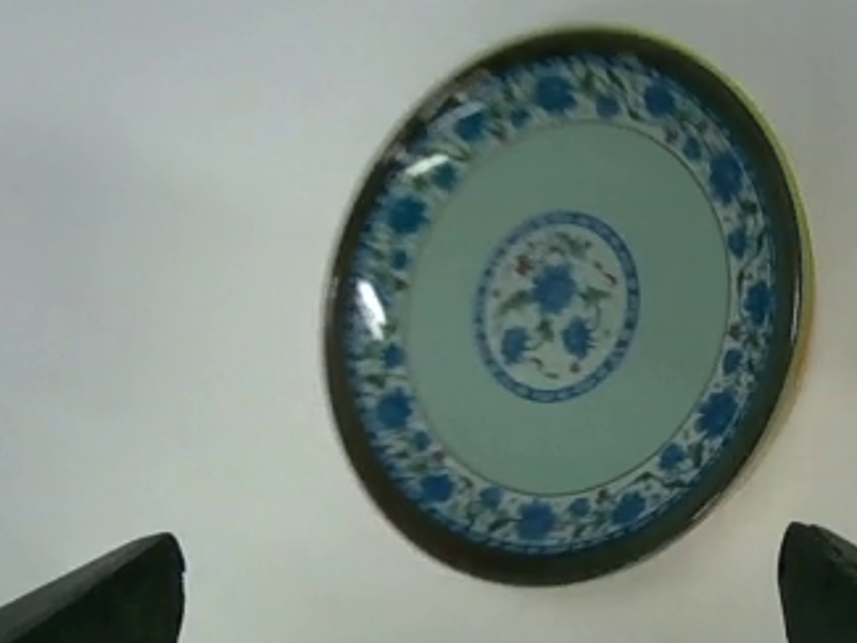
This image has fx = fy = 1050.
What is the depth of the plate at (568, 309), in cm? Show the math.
Physical size ≈ 14.7 cm
Edges: (458, 564), (672, 45)
Size in the image = sqrt((672 - 458)^2 + (564 - 45)^2) = 561 px
Distance from the camera = focal length * physical size / size in the image = 1050 * 14.7 / 561 = 27.5 cm
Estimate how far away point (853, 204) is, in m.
0.272
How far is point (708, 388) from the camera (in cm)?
26.5
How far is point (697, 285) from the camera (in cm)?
27.2
